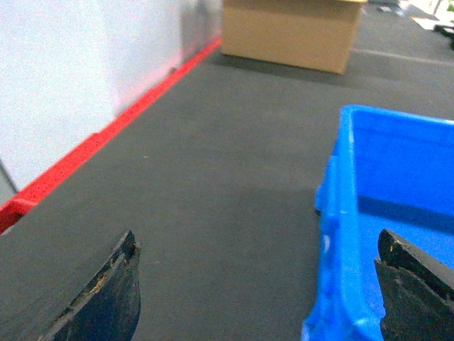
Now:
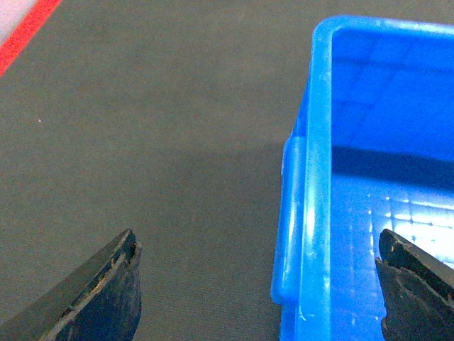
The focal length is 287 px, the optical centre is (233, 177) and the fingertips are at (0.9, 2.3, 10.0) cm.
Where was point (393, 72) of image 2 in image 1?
[389, 139]
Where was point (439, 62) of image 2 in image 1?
[417, 134]
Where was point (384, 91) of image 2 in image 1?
[384, 151]
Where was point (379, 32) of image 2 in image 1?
[378, 113]
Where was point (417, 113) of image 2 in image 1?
[407, 169]
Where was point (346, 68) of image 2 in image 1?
[361, 134]
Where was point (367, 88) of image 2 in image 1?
[374, 149]
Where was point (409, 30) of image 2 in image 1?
[396, 114]
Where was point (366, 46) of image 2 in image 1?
[372, 121]
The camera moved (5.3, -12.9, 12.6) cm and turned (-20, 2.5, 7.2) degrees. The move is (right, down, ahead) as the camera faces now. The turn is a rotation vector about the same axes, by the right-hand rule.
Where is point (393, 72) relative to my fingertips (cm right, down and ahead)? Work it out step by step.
In image 1: (389, 139)
Lens distortion: small
Without the rotation = (389, 139) rotated by (20, -2.5, -7.2) degrees = (379, 8)
Shift in y = 8 - 72 = -64 px
Pixels from centre = 8 - 177 = -169 px
Depth = (focal length * move down - pixels from centre * move ahead) / shift = (287 * (-12.9) - (-169) * 12.6) / (-64) = (-3702.3 - (-2129.4)) / (-64) = -1572.9 / (-64) = 24.6 cm
Right of the camera = (x - centre x) * depth / focal length = (393 - 233) * 24.6 / 287 = 13.7 cm
Down from the camera = (y - centre y) * depth / focal length = (72 - 177) * 24.6 / 287 = -9.0 cm
From the fingertips = (right, down, depth) - fingertips = (13.7, -9.0, 24.6) - (0.9, 2.3, 10.0) = (12.8, -11.3, 14.6) cm
Would the fingertips close on that exact spot? no
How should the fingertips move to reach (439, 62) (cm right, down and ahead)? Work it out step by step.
In image 1: (417, 134)
Lens distortion: small
Without the rotation = (417, 134) rotated by (20, -2.5, -7.2) degrees = (409, -2)
Shift in y = -2 - 62 = -64 px
Pixels from centre = -2 - 177 = -179 px
Depth = (focal length * move down - pixels from centre * move ahead) / shift = (287 * (-12.9) - (-179) * 12.6) / (-64) = (-3702.3 - (-2255.4)) / (-64) = -1446.9 / (-64) = 22.6 cm
Right of the camera: about 16.4 cm
Down from the camera: about -9.1 cm
From the fingertips = (right, down, depth) - fingertips = (16.4, -9.1, 22.6) - (0.9, 2.3, 10.0) = (15.5, -11.4, 12.6) cm
Would the fingertips close on that exact spot? no
